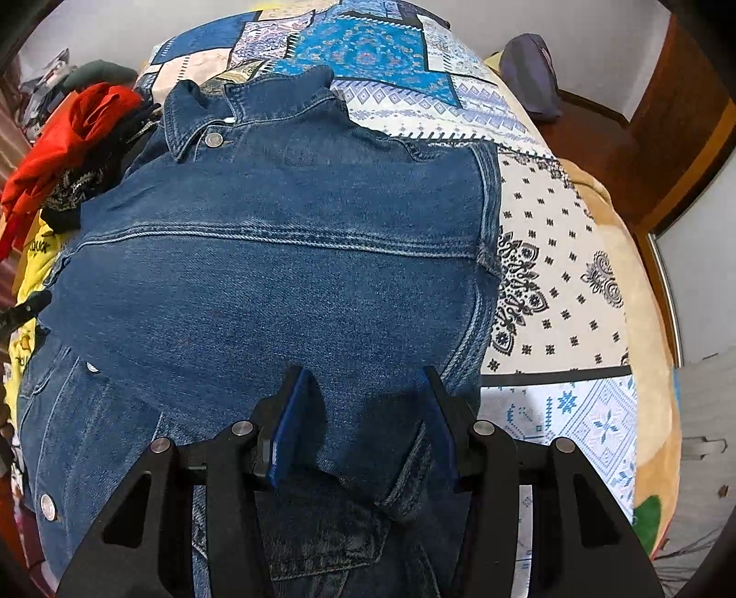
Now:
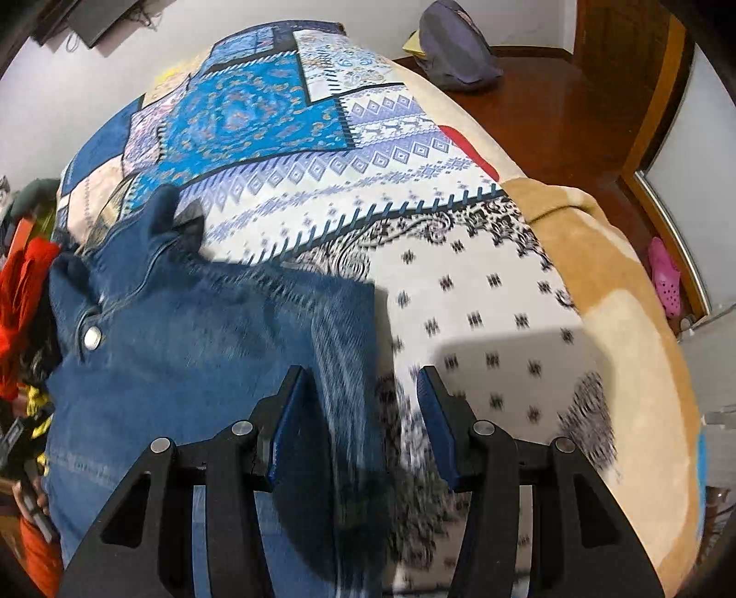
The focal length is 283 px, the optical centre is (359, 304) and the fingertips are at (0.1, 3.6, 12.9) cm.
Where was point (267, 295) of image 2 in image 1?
[409, 152]
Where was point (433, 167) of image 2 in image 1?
[515, 136]
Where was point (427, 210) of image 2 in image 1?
[513, 151]
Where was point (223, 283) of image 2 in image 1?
[373, 136]
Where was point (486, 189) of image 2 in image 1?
[548, 156]
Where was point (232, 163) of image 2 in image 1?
[373, 79]
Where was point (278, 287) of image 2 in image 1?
[417, 151]
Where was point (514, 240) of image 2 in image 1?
[562, 181]
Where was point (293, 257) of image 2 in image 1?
[425, 142]
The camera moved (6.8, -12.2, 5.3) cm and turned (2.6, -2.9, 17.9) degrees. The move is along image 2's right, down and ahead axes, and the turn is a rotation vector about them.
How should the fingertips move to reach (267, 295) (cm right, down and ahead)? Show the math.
Same point in image 1: (409, 152)
Lens distortion: too large to triangulate
Depth ≈ 15.2 cm
Right of the camera ≈ -5.1 cm
Down from the camera ≈ -0.5 cm
From the fingertips = (right, down, depth) - fingertips = (-5.1, -0.5, 15.2) - (0.1, 3.6, 12.9) = (-5.2, -4.1, 2.3) cm
Would closing now pinch that exact spot? no
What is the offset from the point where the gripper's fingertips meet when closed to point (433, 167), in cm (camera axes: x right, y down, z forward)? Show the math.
Same point in image 1: (515, 136)
Lens distortion: too large to triangulate
Depth ≈ 18.8 cm
Right of the camera ≈ 5.5 cm
Down from the camera ≈ -10.2 cm
From the fingertips = (right, down, depth) - fingertips = (5.5, -10.2, 18.8) - (0.1, 3.6, 12.9) = (5.4, -13.8, 5.9) cm
Would closing now pinch that exact spot? no
